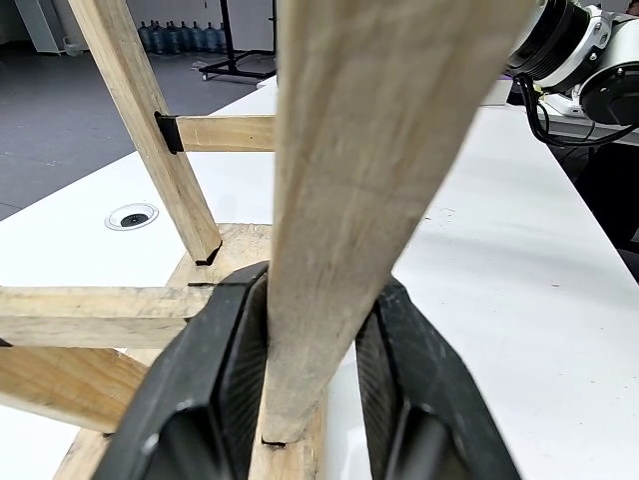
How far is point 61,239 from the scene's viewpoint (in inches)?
13.04

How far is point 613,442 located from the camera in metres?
0.193

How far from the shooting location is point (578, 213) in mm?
408

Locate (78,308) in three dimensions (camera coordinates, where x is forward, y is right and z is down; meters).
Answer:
(0.094, -0.075, 0.016)

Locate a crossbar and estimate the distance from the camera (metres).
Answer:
(225,131), 0.211 metres

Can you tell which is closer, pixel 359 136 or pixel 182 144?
pixel 359 136

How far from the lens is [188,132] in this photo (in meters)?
0.214

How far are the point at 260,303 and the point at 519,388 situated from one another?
0.773 ft

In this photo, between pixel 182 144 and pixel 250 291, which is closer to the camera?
pixel 250 291

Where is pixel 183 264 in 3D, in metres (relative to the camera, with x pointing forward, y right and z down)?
(0.296, -0.134, 0.008)

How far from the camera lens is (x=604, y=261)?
33.2 centimetres

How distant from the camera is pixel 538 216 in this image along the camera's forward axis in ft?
1.315

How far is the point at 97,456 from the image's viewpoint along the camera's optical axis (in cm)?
17.1

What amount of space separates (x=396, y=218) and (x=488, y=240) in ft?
1.171

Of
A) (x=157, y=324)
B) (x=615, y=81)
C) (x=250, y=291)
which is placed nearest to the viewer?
(x=250, y=291)

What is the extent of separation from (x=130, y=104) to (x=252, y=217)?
195mm

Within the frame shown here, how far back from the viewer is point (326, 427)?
0.193 m

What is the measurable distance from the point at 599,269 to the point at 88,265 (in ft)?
1.740

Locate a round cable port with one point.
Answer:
(131,215)
